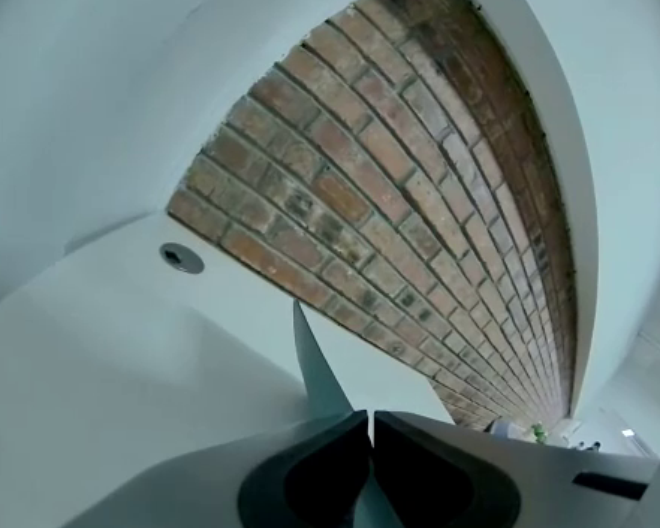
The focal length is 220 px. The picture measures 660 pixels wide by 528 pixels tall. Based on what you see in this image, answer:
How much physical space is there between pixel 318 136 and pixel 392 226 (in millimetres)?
215

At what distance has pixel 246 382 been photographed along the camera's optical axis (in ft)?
0.70

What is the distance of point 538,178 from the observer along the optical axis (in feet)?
1.48

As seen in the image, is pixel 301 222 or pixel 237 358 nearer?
pixel 237 358

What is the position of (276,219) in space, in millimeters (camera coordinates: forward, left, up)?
(406, 95, 80)

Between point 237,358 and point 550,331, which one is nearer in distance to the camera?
point 237,358

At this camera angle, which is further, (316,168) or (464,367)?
(464,367)

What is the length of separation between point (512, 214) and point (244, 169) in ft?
2.02

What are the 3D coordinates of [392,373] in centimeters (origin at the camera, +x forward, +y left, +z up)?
(49.5, -15.0, -26.6)

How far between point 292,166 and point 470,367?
854 mm

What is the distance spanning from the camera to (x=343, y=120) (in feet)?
1.20

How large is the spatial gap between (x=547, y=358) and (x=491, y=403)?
0.43m

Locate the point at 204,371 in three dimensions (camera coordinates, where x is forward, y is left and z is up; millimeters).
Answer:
(189, 122, -96)

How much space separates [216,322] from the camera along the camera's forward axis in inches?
10.12

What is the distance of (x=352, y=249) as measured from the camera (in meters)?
0.45

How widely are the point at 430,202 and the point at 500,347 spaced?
2.233ft

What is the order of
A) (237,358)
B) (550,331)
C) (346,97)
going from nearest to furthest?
(237,358) → (346,97) → (550,331)

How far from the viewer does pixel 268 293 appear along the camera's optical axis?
1.337 ft

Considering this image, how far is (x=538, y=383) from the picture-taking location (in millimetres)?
961

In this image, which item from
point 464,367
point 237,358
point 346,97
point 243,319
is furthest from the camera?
point 464,367

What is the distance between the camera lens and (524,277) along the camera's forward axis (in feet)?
1.87

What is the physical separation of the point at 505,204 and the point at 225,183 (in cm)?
60.9

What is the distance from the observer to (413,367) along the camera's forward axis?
613 millimetres
